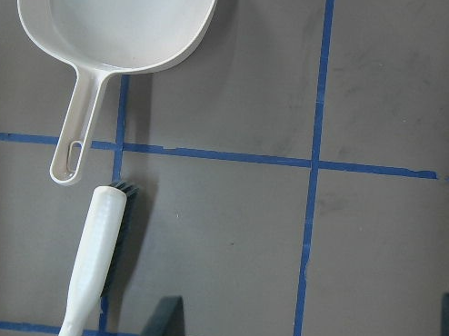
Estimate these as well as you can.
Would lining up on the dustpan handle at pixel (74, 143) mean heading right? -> no
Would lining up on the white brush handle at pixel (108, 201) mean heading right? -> no
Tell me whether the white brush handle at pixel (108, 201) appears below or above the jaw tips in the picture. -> above
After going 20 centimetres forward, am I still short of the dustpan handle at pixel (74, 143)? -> yes
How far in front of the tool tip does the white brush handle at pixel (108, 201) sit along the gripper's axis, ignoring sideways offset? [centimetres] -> 30.5 centimetres
